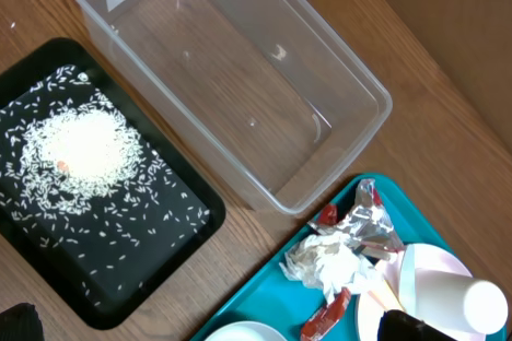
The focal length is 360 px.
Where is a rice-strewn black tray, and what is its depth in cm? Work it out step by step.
Location: (105, 251)
Endpoints: (8, 239), (141, 113)
Apparent size = sqrt((141 - 8)^2 + (239 - 113)^2) = 183 px
True size ≈ 19.9 cm
Distance from the camera = focal length * true size / apparent size = 360 * 19.9 / 183 = 39.1 cm
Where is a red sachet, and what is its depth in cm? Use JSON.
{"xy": [329, 315], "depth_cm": 41.7}
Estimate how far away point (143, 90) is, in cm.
39.7
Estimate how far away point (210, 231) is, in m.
0.416
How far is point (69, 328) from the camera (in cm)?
37.8
